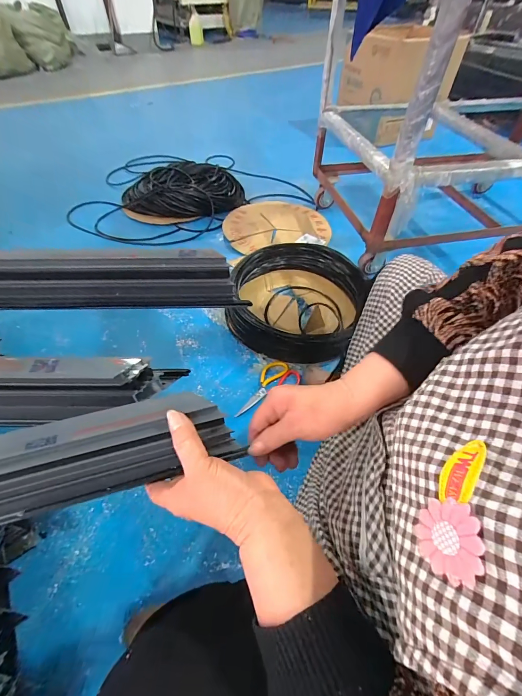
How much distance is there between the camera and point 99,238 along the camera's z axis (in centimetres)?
132.7

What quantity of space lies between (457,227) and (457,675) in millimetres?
1688

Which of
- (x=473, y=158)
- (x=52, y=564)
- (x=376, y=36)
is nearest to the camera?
(x=52, y=564)

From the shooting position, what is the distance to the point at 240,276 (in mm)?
1117

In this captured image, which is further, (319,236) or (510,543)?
(319,236)

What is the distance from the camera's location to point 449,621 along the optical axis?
0.15m

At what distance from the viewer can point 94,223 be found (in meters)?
1.38

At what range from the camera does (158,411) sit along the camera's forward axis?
27.4 centimetres

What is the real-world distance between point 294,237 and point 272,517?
50.63 inches

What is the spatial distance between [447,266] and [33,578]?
155.5cm

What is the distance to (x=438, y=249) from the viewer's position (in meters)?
1.26

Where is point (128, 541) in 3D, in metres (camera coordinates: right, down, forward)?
(-0.273, 0.397, 0.647)

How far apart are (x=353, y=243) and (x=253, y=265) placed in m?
0.45

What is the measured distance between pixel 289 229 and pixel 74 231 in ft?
3.06

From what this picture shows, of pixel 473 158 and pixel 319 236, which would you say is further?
pixel 473 158

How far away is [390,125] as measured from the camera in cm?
190.2

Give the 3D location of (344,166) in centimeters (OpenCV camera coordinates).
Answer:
(37.8, -83.2, 143.8)

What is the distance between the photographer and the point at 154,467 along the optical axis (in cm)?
31.3

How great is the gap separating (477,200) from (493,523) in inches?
75.13

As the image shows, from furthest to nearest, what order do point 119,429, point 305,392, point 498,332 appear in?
point 305,392, point 119,429, point 498,332

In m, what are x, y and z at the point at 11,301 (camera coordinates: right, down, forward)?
(-0.361, -0.067, 0.449)

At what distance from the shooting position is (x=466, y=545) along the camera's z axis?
0.15 metres

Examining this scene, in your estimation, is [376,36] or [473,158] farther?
[376,36]
